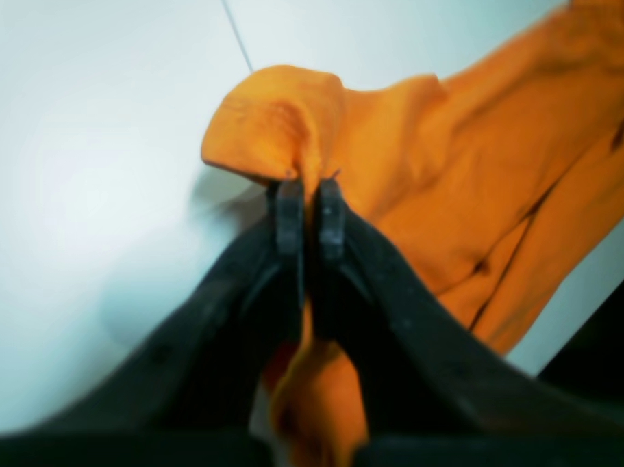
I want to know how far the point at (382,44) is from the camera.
19.5 centimeters
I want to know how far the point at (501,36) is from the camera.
23.1 centimeters
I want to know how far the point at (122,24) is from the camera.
14.3 centimeters
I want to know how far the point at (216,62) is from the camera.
15.8 centimeters
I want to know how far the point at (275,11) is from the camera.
16.9 centimeters
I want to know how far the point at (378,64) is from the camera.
19.3 centimeters
